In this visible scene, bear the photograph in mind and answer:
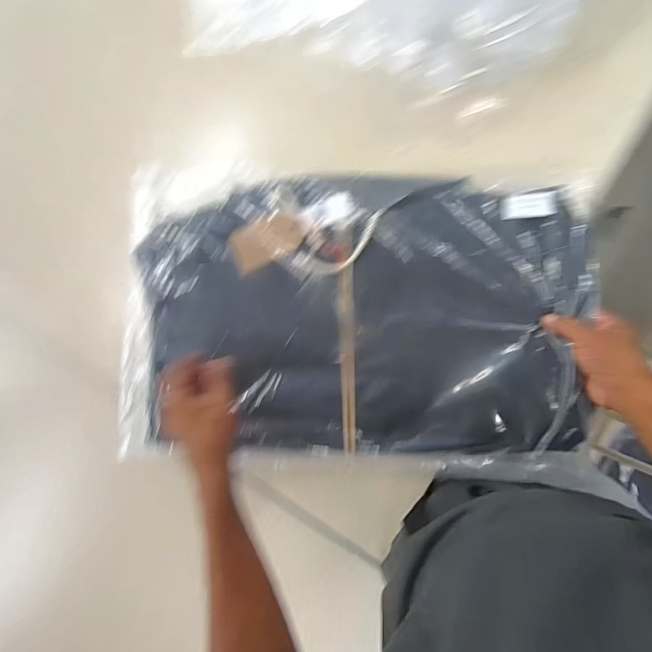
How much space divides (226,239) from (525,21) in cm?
48.3

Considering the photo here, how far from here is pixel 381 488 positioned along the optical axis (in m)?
0.50

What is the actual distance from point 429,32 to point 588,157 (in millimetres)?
281

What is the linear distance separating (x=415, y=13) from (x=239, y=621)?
721 millimetres

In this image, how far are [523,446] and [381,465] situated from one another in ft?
0.57

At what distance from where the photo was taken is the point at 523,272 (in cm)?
44.7

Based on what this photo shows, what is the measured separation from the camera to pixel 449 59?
517 millimetres

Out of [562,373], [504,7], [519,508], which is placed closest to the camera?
[519,508]

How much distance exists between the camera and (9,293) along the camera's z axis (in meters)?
0.88

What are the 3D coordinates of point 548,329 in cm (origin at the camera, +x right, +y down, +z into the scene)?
(26.2, 0.4, 43.7)

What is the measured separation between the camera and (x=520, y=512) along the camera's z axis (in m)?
0.36

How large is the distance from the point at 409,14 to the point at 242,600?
0.70 meters

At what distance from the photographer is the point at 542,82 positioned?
510mm

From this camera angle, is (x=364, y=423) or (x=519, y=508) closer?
(x=519, y=508)

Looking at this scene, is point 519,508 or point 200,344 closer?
point 519,508

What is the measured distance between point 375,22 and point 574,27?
0.25m

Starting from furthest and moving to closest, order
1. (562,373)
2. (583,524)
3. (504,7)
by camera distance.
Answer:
(504,7)
(562,373)
(583,524)

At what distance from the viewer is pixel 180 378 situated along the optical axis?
1.318ft

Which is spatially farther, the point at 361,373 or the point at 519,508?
the point at 361,373

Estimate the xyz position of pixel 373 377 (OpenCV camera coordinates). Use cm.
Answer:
(6.3, 6.8, 49.3)

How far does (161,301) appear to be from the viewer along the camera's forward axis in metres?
0.52

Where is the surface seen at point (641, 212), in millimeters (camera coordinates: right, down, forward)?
(1037, -372, 1221)

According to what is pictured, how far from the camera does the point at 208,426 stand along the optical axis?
0.37 m
